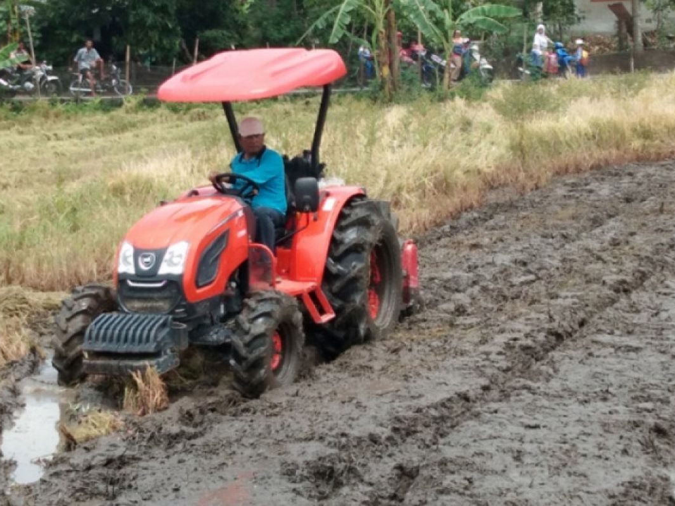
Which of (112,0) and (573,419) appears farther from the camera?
(112,0)

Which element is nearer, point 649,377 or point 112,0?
point 649,377

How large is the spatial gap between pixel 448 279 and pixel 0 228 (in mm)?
4437

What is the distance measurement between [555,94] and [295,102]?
7851 mm

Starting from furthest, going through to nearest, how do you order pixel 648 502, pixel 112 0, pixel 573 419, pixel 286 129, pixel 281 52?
pixel 112 0, pixel 286 129, pixel 281 52, pixel 573 419, pixel 648 502

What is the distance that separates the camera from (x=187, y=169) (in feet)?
50.6

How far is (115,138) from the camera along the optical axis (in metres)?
23.9

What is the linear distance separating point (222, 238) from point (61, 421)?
1.44 meters

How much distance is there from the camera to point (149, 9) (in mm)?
31373

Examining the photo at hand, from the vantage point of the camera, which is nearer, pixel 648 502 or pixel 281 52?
pixel 648 502

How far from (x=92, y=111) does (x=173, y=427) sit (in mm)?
23579

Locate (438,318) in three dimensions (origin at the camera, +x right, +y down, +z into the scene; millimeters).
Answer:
(766, 496, 9274)

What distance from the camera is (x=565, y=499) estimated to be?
5.48 m

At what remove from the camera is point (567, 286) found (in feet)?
32.5

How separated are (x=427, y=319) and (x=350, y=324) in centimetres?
121

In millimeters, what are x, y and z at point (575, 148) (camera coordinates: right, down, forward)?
(3407, -1496, 17521)

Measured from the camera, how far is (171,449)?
6.30m

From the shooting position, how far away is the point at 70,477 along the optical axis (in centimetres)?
593

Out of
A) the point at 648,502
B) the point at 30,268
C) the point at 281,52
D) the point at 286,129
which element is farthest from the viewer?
the point at 286,129

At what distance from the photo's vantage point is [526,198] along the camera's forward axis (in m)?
14.9

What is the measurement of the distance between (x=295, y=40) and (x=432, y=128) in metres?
18.4

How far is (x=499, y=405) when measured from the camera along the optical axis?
6877 mm

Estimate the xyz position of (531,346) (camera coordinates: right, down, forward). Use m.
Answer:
(1.27, 0.61, 8.07)
